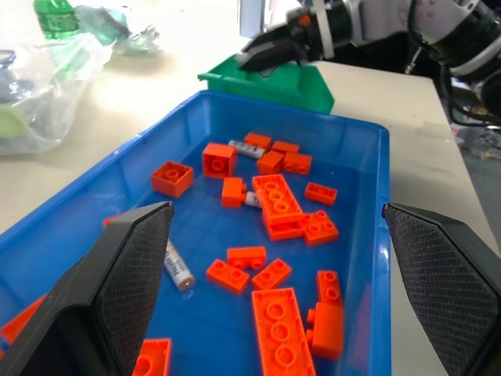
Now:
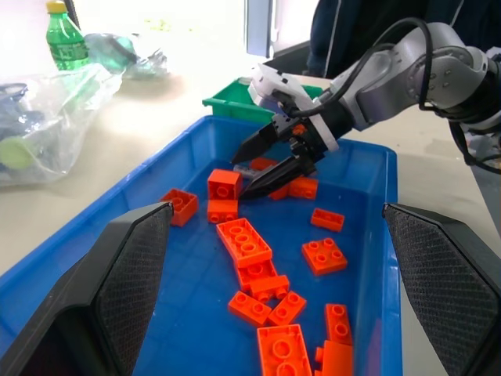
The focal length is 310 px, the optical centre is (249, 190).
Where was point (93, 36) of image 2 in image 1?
[84, 7]
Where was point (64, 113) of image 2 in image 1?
[55, 82]
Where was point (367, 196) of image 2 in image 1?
[359, 173]
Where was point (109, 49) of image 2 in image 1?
[101, 22]
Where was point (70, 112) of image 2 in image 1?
[61, 81]
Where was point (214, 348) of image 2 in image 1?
[209, 310]
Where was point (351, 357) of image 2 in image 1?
[341, 318]
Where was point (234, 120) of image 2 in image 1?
[229, 95]
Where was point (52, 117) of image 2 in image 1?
[43, 85]
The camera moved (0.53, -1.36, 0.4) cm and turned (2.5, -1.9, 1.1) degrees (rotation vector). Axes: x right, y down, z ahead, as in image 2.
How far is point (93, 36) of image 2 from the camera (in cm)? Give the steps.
In image 1: (84, 7)
Lens distortion: small
Without the rotation = (84, 7) rotated by (-2.5, 1.9, -1.1) degrees = (97, 31)
Disparity in y = 31 - 36 = -5 px, too small to triangulate
Estimated depth ~ 65.6 cm
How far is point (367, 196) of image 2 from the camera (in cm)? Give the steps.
In image 1: (359, 173)
Lens distortion: small
Without the rotation = (359, 173) rotated by (-2.5, 1.9, -1.1) degrees = (370, 184)
Disparity in y = 184 - 196 = -12 px
Pixels from centre = 184 - 190 = -6 px
Depth = (focal length * move down - pixels from centre * move ahead) / disparity = (310 * (-1.36) - (-6) * 0.4) / (-12) = (-421.6 - (-2.4)) / (-12) = -419.2 / (-12) = 34.9 cm
